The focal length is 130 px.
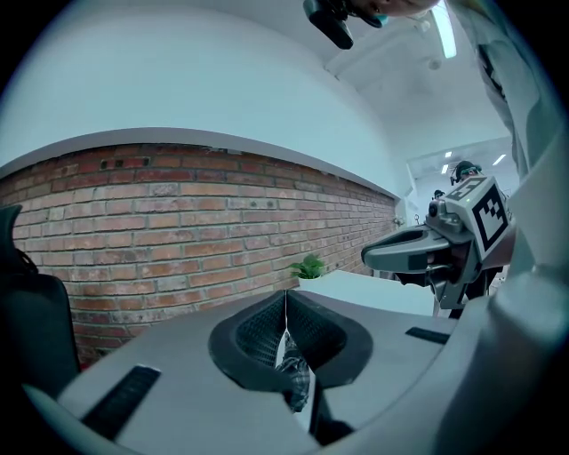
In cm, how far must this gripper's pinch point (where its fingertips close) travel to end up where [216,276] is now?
50.9

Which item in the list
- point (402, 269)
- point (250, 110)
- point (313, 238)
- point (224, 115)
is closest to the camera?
point (402, 269)

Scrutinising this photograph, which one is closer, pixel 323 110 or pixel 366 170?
pixel 323 110

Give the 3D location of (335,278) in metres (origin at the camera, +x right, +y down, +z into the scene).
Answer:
(0.320, 0.320, 0.785)

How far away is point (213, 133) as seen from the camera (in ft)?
1.301

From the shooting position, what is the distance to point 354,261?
108.9 cm

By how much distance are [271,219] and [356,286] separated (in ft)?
1.870

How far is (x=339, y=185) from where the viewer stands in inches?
39.99

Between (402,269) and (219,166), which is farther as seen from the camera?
(219,166)

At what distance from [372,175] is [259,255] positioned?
1.241 metres

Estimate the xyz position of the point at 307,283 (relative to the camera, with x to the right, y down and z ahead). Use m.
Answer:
(0.104, 0.257, 0.593)

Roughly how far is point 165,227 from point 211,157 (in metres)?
0.345

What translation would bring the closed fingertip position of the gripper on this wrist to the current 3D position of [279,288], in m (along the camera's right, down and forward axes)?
(-0.034, 0.262, 0.552)

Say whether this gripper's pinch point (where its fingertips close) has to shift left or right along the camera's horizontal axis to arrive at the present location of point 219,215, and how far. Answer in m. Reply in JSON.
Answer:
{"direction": "left", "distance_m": 0.280}

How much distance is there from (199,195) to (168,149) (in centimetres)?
25.3

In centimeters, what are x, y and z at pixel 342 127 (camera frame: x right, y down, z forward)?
(46.2, -80.1, 87.6)

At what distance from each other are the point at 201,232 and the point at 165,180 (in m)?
0.255

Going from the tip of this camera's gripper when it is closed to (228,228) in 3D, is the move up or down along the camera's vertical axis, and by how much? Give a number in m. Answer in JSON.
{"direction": "up", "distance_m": 0.049}

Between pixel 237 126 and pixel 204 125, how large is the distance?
12.8cm

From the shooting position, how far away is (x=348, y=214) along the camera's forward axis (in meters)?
1.071

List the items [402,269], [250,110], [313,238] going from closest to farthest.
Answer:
[402,269] → [250,110] → [313,238]

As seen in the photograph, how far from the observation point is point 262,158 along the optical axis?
0.648 metres

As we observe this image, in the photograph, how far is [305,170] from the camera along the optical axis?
0.813m

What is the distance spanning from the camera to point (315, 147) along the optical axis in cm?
66.5

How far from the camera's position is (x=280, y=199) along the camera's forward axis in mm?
696

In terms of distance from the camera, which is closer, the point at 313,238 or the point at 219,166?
the point at 219,166

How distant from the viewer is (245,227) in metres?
0.585
